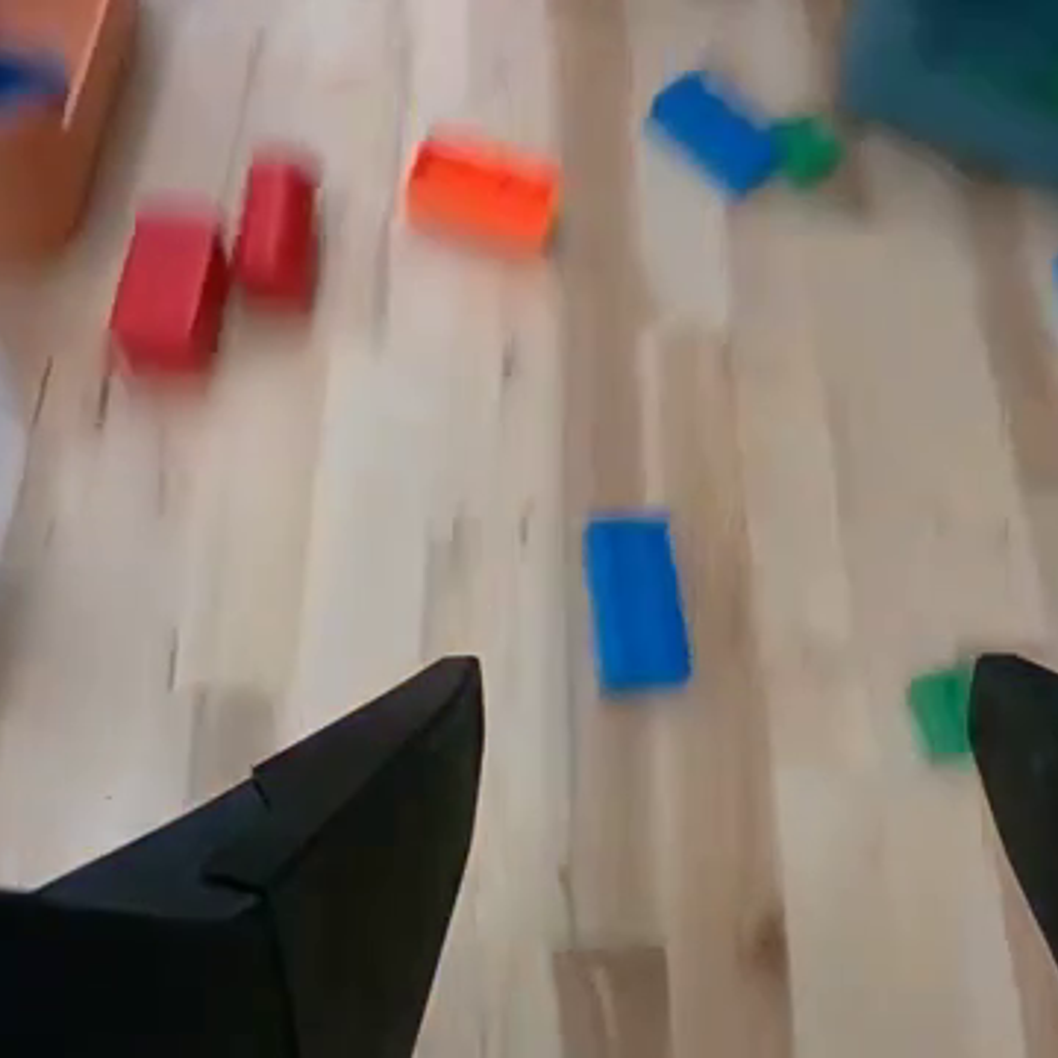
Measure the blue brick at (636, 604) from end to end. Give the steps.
True span ≈ 6.9 cm
Opposite edges: (625, 513), (647, 691)
Apparent span = √((647 − 625)² + (691 − 513)²) = 179 px
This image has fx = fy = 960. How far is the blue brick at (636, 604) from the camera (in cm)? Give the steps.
Depth = focal length × true span ÷ apparent span = 960 × 6.9 ÷ 179 = 37.0 cm
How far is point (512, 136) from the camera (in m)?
0.46
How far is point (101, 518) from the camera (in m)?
0.34
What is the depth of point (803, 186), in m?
0.49
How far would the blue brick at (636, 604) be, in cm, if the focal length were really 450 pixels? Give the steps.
Depth = focal length × true span ÷ apparent span = 450 × 6.9 ÷ 179 = 17.3 cm
